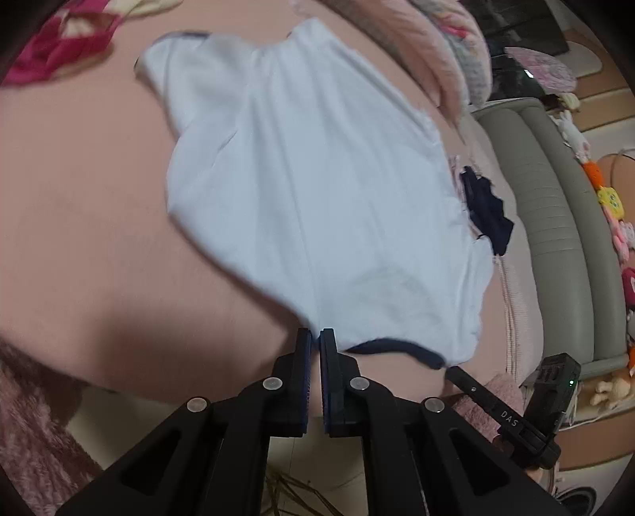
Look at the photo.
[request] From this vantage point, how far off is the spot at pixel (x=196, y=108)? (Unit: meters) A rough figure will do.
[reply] 0.12 m
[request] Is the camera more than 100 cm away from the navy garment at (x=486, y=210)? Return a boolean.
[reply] false
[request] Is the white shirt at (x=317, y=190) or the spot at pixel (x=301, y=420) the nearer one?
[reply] the spot at pixel (x=301, y=420)
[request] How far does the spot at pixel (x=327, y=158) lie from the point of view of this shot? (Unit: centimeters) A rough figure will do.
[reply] 19 cm
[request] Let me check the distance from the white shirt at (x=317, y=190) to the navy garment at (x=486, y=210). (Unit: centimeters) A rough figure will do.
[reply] 42 cm
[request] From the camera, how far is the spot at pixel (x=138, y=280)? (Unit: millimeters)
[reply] 93 mm
